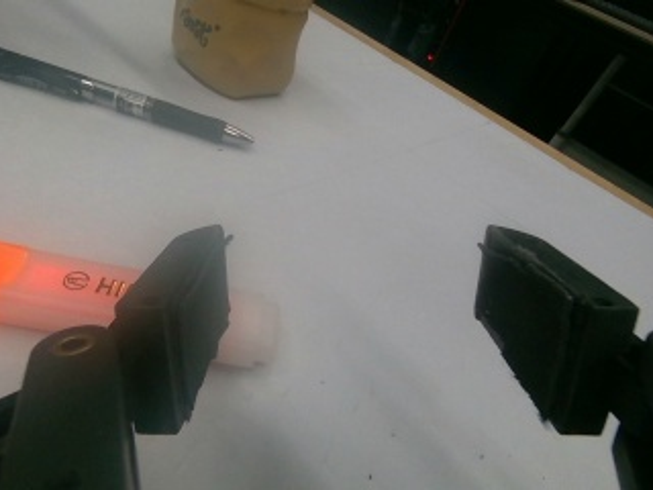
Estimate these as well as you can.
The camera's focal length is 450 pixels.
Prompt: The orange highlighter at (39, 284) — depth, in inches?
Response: 4.9 in

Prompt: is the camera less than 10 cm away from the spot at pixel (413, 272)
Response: no

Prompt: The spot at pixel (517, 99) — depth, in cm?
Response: 158.9 cm

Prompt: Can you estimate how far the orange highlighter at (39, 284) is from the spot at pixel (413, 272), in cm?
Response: 14.8 cm

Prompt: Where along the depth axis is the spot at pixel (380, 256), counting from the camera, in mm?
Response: 208 mm

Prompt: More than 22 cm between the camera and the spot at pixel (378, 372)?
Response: no

